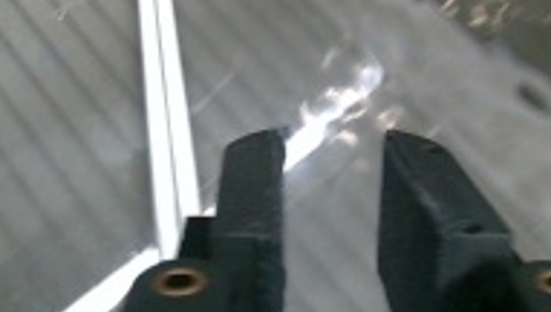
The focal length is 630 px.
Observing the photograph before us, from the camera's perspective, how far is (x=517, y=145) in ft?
0.63

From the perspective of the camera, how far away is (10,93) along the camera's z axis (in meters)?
0.20

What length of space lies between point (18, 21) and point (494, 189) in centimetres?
16.1

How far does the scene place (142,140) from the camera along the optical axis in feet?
0.63

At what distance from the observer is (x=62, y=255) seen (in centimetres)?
17.6

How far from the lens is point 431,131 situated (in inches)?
7.80

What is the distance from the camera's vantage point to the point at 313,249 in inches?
7.12

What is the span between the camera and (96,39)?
0.20 m

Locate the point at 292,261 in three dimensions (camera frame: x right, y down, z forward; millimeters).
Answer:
(5, 30, 180)

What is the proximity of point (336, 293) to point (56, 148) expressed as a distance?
0.305ft

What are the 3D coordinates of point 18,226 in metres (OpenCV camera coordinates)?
(-0.073, 0.020, 0.178)

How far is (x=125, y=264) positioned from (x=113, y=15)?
0.276 ft

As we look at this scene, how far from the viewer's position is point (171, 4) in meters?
0.21

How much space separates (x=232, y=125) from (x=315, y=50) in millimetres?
39

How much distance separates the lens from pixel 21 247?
176 millimetres

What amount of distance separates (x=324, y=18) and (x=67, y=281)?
11.7 cm

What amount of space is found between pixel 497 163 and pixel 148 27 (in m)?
0.12

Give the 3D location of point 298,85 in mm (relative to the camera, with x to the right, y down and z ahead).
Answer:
(7, -23, 202)
